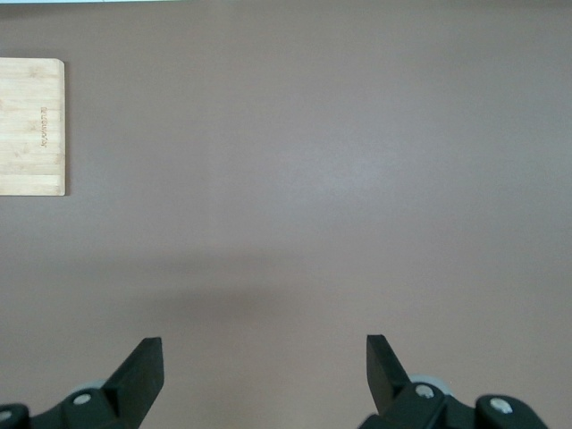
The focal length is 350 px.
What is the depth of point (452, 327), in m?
0.628
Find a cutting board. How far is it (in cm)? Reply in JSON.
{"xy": [32, 89], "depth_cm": 60.4}
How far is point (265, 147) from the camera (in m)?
0.620
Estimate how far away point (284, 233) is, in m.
0.624
